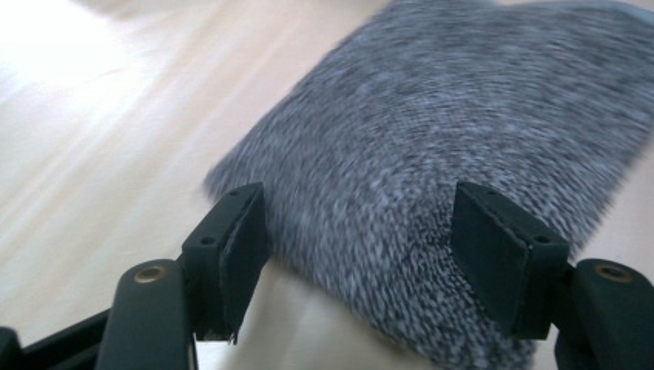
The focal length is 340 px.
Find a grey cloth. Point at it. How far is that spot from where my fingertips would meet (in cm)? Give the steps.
Where the fingertips would meet: at (357, 204), depth ~ 11.2 cm
Grey cloth: at (482, 93), depth ~ 13.9 cm
Forward = object depth - fingertip depth = 13.9 - 11.2 = 2.7 cm
Right of the fingertips ~ 5.5 cm
Down from the fingertips ~ -4.5 cm
Straight-line distance = sqrt(forward**2 + right**2 + down**2) = sqrt(2.7**2 + 5.5**2 + (-4.5)**2) = 7.6 cm
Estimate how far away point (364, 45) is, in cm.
15.7
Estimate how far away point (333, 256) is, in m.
0.095
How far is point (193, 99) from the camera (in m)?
0.140
